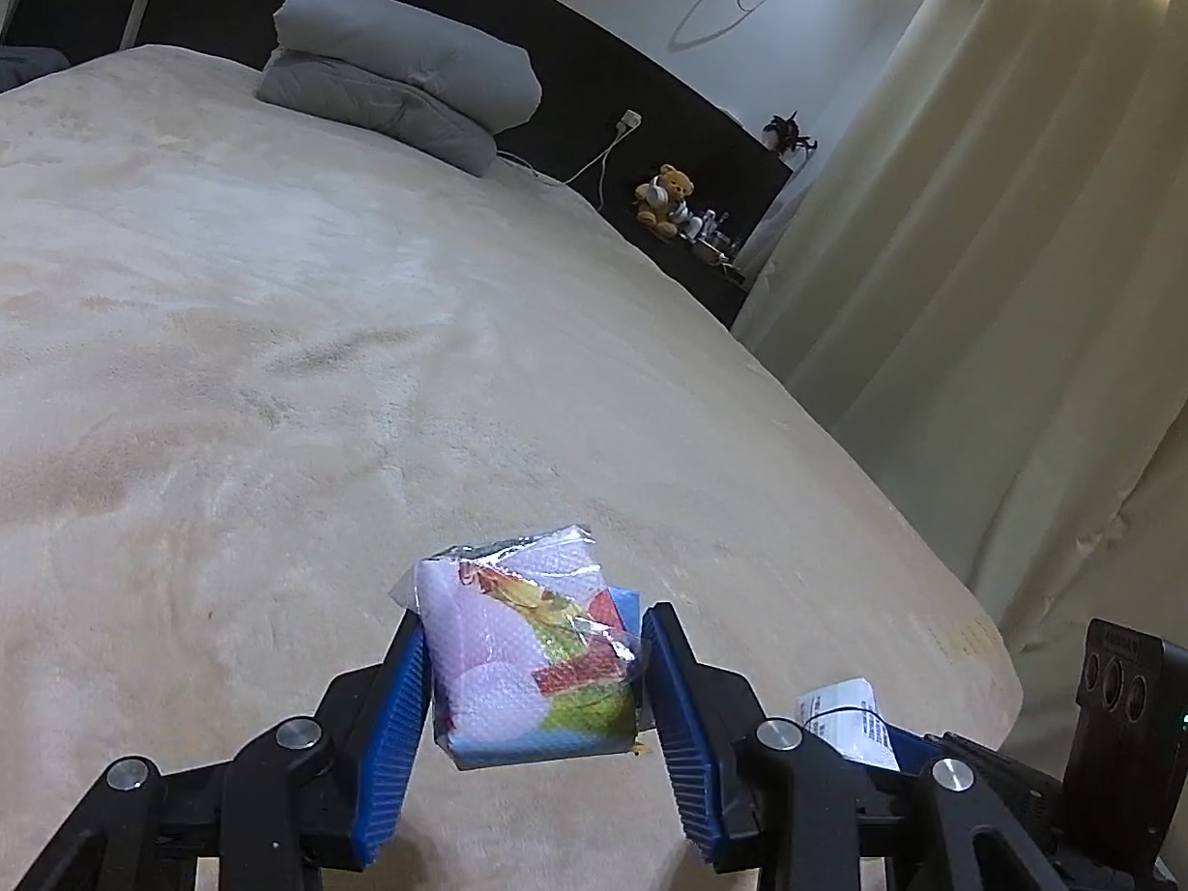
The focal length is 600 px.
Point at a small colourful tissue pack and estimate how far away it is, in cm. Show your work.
Pixel: (532, 645)
Endpoints: (432, 669), (636, 632)
Span in pixels = sqrt((636 - 432)^2 + (669 - 632)^2) = 207 px
Real span: about 4.1 cm
Distance from the camera = focal length * real span / span in pixels = 600 * 4.1 / 207 = 11.9 cm
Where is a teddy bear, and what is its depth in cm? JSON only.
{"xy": [661, 200], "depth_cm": 194.9}
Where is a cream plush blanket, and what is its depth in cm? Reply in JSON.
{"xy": [134, 365], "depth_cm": 25.6}
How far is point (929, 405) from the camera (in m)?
1.332
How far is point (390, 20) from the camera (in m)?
1.042
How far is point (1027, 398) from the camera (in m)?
1.050
